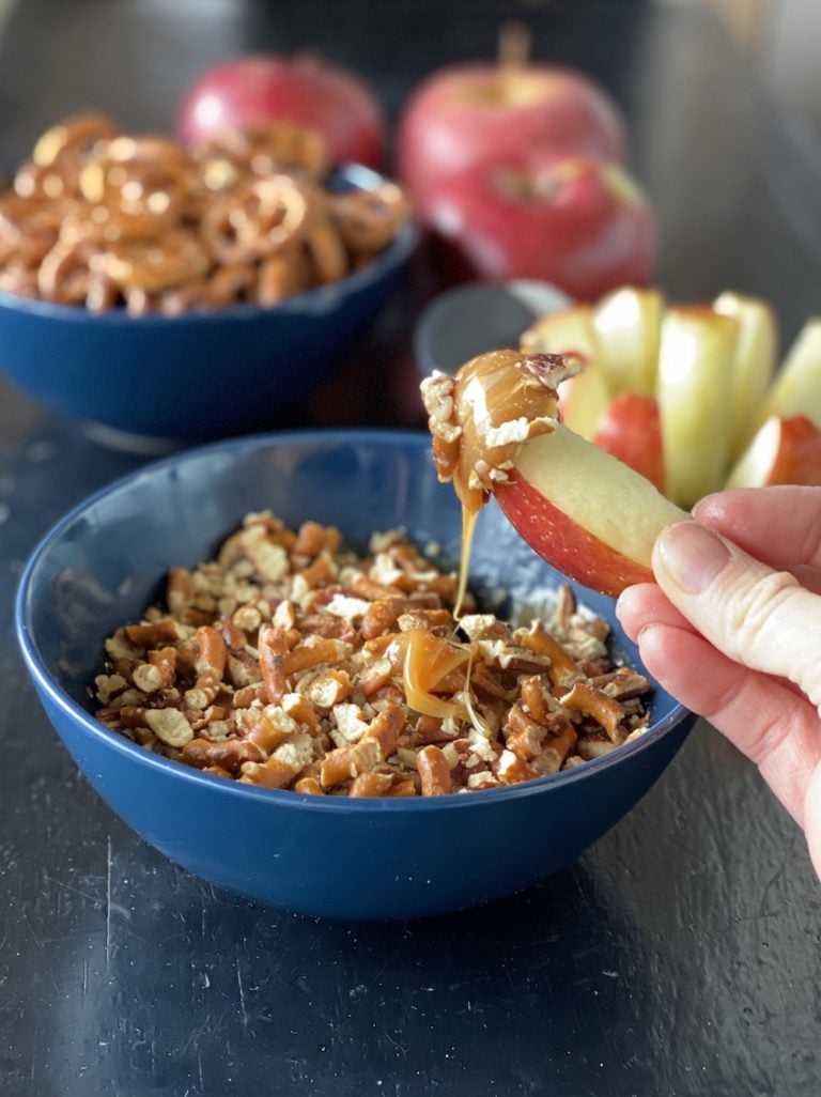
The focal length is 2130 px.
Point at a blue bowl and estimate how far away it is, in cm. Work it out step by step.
Location: (307, 825)
Opposite edges: (66, 518), (564, 863)
Size in the image = √((564 - 66)² + (863 - 518)²) = 606 px
Physical size ≈ 13.1 cm
Distance = focal length · physical size / size in the image = 2130 · 13.1 / 606 = 46.0 cm
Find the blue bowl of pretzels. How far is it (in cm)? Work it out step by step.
Location: (335, 677)
Opposite edges: (28, 573), (652, 782)
Size in the image = √((652 - 28)² + (782 - 573)²) = 658 px
Physical size ≈ 15.2 cm
Distance = focal length · physical size / size in the image = 2130 · 15.2 / 658 = 49.2 cm
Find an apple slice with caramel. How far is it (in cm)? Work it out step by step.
Location: (543, 469)
Opposite edges: (433, 375), (650, 575)
Size in the image = √((650 - 433)² + (575 - 375)²) = 295 px
Physical size ≈ 6.5 cm
Distance = focal length · physical size / size in the image = 2130 · 6.5 / 295 = 46.9 cm
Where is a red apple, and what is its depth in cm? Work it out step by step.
Location: (542, 223)
Opposite edges: (421, 213), (653, 233)
Size in the image = √((653 - 421)² + (233 - 213)²) = 233 px
Physical size ≈ 8.3 cm
Distance = focal length · physical size / size in the image = 2130 · 8.3 / 233 = 75.9 cm
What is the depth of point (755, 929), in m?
0.487
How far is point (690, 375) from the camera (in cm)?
60.4
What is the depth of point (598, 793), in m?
0.451
